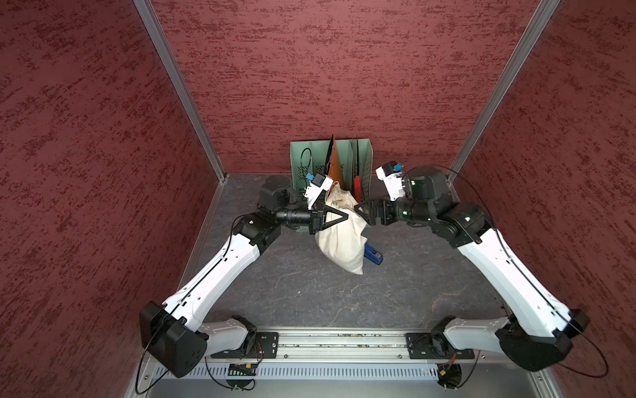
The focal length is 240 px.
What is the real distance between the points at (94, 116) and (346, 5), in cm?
73.9
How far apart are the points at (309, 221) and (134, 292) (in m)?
0.584
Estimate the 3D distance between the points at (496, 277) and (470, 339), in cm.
24.5
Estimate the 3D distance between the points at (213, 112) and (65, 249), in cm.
67.9
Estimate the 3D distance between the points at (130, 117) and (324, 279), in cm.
79.8
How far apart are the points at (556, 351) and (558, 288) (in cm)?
46.3
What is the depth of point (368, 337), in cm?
78.1
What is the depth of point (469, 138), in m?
1.066
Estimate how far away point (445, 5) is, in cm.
72.1
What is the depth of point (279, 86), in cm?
90.9
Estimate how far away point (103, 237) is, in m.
0.606
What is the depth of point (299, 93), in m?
0.932
